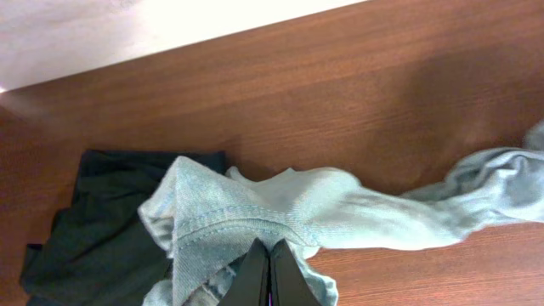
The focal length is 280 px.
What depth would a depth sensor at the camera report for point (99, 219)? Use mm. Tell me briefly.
381 mm or so.
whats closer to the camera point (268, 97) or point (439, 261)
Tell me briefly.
Point (439, 261) is closest.
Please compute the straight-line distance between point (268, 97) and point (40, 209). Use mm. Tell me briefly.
Straight line: 462 mm.
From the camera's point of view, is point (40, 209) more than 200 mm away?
Yes.
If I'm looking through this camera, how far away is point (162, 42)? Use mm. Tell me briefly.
I'd estimate 541 mm.
